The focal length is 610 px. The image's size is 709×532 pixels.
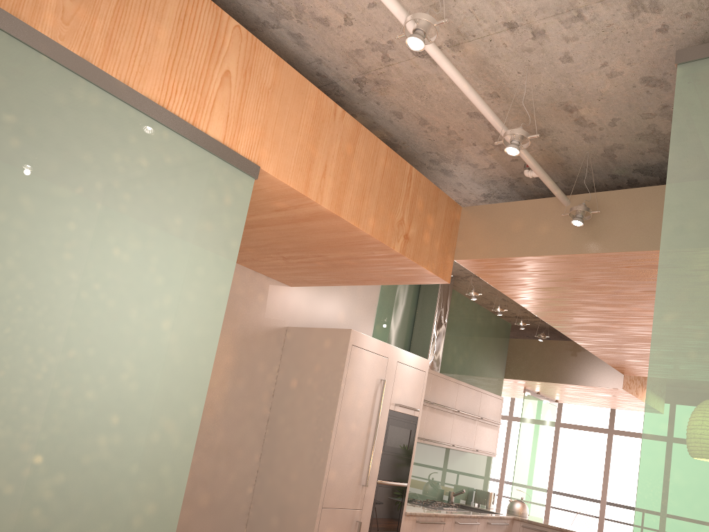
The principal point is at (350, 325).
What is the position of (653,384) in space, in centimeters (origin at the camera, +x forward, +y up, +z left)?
(232, -22, -115)

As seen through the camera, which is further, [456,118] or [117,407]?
[456,118]

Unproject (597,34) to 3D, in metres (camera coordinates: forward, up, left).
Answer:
(2.73, 1.30, -1.11)

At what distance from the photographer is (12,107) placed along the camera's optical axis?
2061 millimetres

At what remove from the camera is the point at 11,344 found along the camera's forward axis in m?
2.08

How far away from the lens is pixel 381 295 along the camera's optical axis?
6.26 metres

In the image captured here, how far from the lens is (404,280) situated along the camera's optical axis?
4.42 metres

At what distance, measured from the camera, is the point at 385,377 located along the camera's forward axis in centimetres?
516

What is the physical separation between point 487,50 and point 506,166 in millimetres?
1215

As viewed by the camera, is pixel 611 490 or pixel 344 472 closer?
pixel 344 472

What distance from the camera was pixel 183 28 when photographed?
8.42 feet

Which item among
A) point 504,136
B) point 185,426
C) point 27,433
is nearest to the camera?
point 27,433

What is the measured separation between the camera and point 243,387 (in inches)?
193

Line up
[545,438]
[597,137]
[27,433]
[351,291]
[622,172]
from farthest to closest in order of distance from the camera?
[545,438], [351,291], [622,172], [597,137], [27,433]

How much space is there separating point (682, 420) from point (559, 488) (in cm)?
1050

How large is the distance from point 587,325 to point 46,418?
4.55 metres

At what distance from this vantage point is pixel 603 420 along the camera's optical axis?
11.7 metres

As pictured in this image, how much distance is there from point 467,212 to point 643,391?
5.21 metres

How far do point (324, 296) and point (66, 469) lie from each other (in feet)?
11.7

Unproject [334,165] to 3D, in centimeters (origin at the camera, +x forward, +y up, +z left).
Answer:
(332, 87, 8)

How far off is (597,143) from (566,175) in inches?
18.4

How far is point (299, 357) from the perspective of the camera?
508cm

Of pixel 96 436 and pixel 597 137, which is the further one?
pixel 597 137
